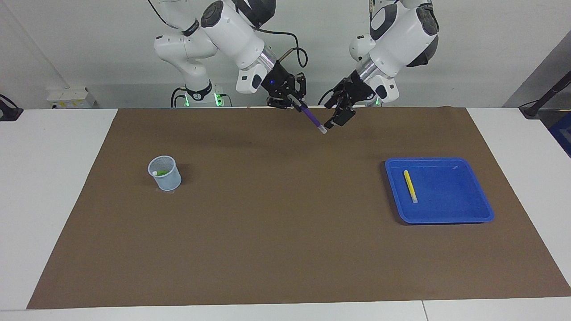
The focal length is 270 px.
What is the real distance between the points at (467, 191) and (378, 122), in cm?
42.9
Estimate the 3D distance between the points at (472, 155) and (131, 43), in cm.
186.8
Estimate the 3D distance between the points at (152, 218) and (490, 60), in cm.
222.5
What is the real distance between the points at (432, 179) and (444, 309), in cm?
45.0
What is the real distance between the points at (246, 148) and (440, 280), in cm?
79.9
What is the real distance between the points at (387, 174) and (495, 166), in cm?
45.2
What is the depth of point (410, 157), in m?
1.06
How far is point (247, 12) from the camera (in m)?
0.64
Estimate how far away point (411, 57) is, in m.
0.60
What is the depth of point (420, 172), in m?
1.04
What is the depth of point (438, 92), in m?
2.05
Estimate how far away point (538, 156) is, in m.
1.12
